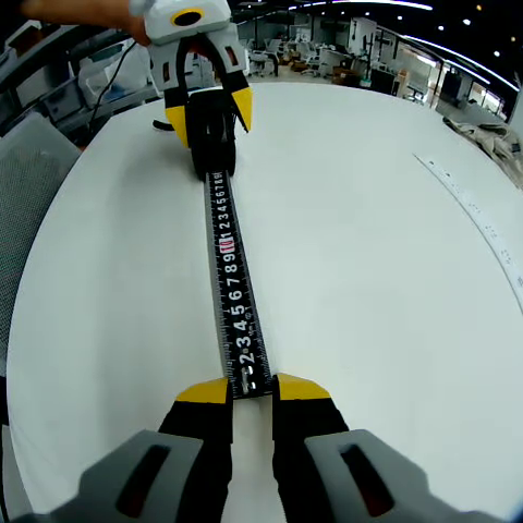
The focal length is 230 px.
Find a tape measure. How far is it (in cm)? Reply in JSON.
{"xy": [248, 375], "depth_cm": 11.4}
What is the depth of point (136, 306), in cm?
15.2
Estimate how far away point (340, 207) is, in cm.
20.0
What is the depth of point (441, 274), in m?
0.159
